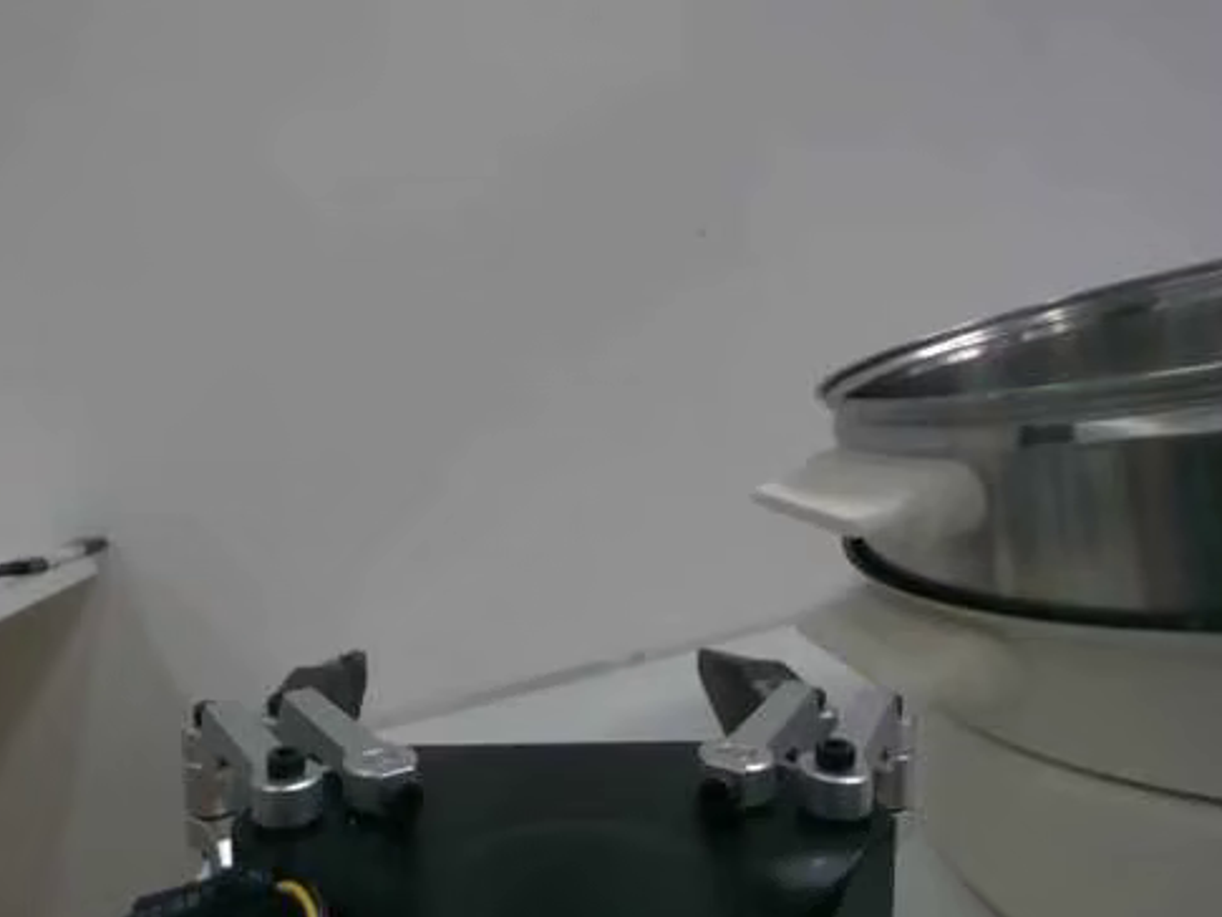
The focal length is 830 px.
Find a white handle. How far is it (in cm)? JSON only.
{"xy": [867, 497], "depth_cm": 27.8}
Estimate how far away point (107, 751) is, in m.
0.727
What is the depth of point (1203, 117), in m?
0.608
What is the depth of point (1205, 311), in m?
0.400
